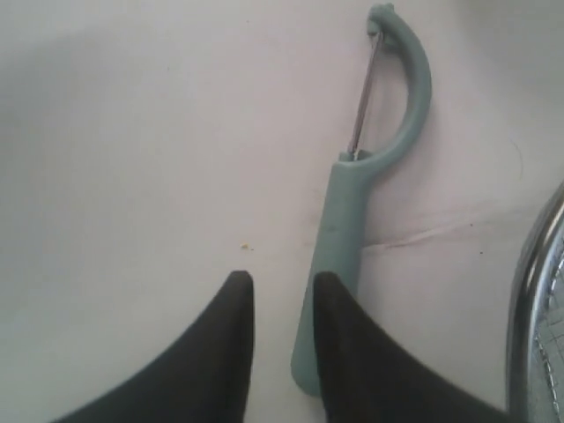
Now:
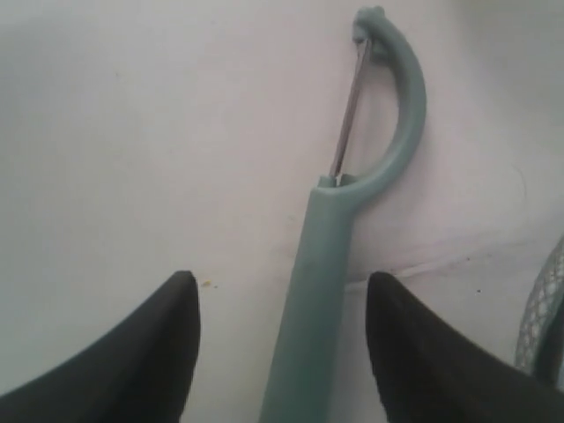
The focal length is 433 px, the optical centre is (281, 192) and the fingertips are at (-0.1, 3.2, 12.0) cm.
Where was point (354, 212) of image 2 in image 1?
[370, 183]
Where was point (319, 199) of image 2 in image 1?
[339, 172]
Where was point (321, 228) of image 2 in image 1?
[341, 196]
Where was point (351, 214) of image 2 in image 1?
[367, 185]
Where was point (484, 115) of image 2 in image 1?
[485, 97]
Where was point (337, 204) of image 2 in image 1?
[354, 176]
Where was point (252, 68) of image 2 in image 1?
[280, 60]
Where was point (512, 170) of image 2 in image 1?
[510, 146]
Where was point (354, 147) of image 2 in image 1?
[369, 127]
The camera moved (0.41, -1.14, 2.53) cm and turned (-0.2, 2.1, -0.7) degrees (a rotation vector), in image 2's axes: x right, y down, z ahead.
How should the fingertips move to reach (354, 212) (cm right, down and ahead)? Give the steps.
In image 1: (370, 183)
Lens distortion: small
With the camera's turn undone = (370, 183) rotated by (0.2, -2.1, 0.7) degrees = (354, 183)
Shift in y = 183 − 212 = -29 px
Pixels from centre = 183 − 192 = -9 px
Depth = (focal length × move down − pixels from centre × move ahead) / shift = (433 × (-1.14) − (-9) × 2.53) / (-29) = (-493.62 − (-22.77)) / (-29) = -470.85 / (-29) = 16.2 cm
Right of the camera = (x − centre x) × depth / focal length = (354 − 281) × 16.2 / 433 = 2.7 cm
Down from the camera = (y − centre y) × depth / focal length = (212 − 192) × 16.2 / 433 = 0.7 cm
From the fingertips = (right, down, depth) − fingertips = (2.7, 0.7, 16.2) − (-0.1, 3.2, 12.0) = (2.8, -2.5, 4.2) cm
Would the fingertips close on that exact spot? no
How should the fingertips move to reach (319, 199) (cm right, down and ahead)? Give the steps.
In image 1: (339, 172)
Lens distortion: small
With the camera's turn undone = (339, 172) rotated by (0.2, -2.1, 0.7) degrees = (323, 171)
Shift in y = 171 − 199 = -28 px
Pixels from centre = 171 − 192 = -21 px
Depth = (focal length × move down − pixels from centre × move ahead) / shift = (433 × (-1.14) − (-21) × 2.53) / (-28) = (-493.62 − (-53.13)) / (-28) = -440.49 / (-28) = 15.7 cm
Right of the camera = (x − centre x) × depth / focal length = (319 − 281) × 15.7 / 433 = 1.4 cm
Down from the camera = (y − centre y) × depth / focal length = (199 − 192) × 15.7 / 433 = 0.3 cm
From the fingertips = (right, down, depth) − fingertips = (1.4, 0.3, 15.7) − (-0.1, 3.2, 12.0) = (1.5, -2.9, 3.7) cm
Would the fingertips close on that exact spot? no
